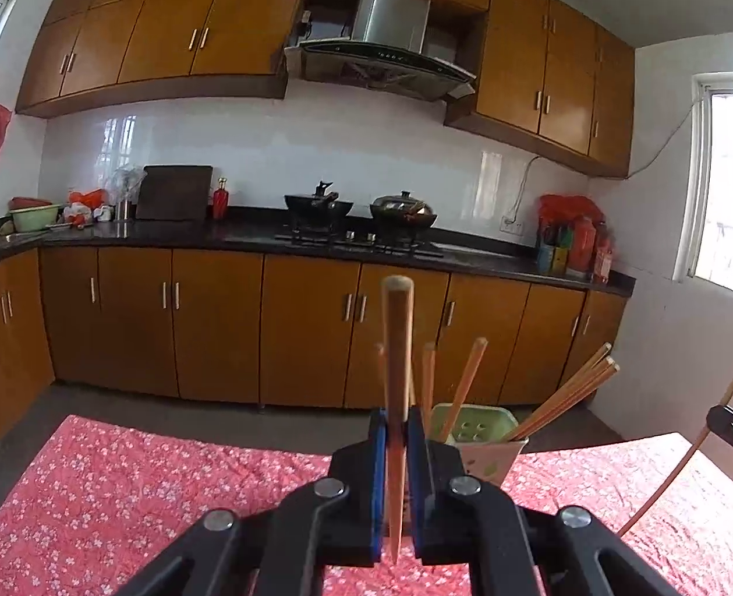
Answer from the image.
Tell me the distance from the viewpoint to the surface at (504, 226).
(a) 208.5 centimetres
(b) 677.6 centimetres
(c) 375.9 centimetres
(a) 208.5 centimetres
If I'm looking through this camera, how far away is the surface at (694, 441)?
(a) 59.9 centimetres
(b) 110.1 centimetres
(b) 110.1 centimetres
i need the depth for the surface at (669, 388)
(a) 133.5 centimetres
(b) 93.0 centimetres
(a) 133.5 centimetres
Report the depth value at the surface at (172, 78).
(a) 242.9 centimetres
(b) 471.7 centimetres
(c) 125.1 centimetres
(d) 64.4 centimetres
(c) 125.1 centimetres
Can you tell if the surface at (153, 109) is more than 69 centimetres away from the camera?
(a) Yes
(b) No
(a) Yes
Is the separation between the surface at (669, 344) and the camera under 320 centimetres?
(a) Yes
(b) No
(a) Yes
